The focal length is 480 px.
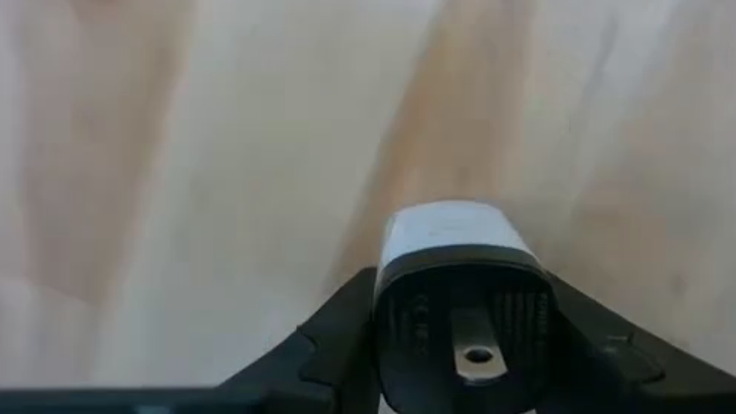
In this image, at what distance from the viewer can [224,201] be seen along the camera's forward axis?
10.6cm

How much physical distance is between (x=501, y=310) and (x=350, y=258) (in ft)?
0.14

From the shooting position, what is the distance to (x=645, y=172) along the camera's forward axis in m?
0.10

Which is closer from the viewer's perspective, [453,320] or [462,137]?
[453,320]

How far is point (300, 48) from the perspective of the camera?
0.321 ft

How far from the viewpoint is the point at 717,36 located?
0.10 metres

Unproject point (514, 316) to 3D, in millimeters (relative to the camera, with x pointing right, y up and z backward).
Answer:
(24, -18, -77)

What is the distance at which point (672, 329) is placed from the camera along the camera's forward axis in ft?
0.38

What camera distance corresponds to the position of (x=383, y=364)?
8.0cm

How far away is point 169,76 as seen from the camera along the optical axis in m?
0.10

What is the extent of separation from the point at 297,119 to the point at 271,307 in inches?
1.70

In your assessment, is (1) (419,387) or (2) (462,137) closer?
(1) (419,387)

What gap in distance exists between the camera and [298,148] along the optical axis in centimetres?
10.3

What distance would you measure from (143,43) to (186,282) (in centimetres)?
5.1

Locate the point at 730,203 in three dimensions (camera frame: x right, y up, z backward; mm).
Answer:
(86, 1, -107)

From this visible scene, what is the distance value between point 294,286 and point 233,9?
0.06 metres

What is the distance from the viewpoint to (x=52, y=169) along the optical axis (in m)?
0.10

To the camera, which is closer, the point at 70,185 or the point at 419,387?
the point at 419,387

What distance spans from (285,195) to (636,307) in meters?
0.09

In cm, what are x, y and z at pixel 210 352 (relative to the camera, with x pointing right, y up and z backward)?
(-3.6, -3.4, -11.5)

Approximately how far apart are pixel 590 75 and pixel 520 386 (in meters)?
0.07
